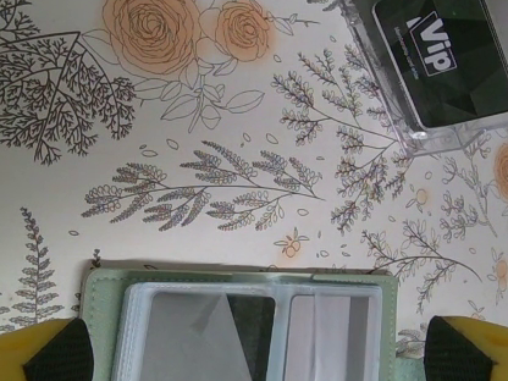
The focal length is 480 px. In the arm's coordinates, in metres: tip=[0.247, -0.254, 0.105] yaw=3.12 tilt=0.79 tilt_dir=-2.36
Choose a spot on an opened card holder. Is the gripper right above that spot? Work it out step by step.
Opened card holder: at (221, 362)
Going straight down, the gripper lands at: (114, 285)
Offset right in the picture ≈ 0.044 m
Offset up in the picture ≈ -0.034 m
Picture right, in the arm's axes = (cos(yaw), sin(yaw)) = (cos(3.12), sin(3.12)) = (-1.000, 0.022)
Picture up, in the arm's axes = (-sin(yaw), cos(yaw)) = (-0.022, -1.000)
Move = offset right × picture right + offset up × picture up = 0.044 × (-1.000, 0.022) + (-0.034) × (-0.022, -1.000) = (-0.043, 0.035) m
Target = tip + move = (0.247, -0.254) + (-0.043, 0.035) = (0.204, -0.219) m
Distance to move = √((-0.043)² + 0.035²) = 0.055 m
Lined up (within 0.02 m)? 0.055 ≥ 0.02, so no
